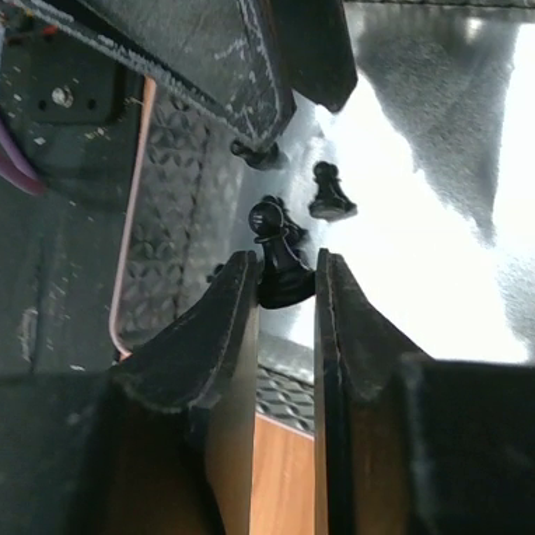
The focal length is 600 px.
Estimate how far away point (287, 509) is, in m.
0.273
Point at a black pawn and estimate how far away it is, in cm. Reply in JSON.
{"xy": [332, 206], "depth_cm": 26.1}
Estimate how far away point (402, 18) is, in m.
0.255
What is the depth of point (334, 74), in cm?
17.4
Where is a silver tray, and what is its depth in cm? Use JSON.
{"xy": [457, 142], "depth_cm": 24.1}
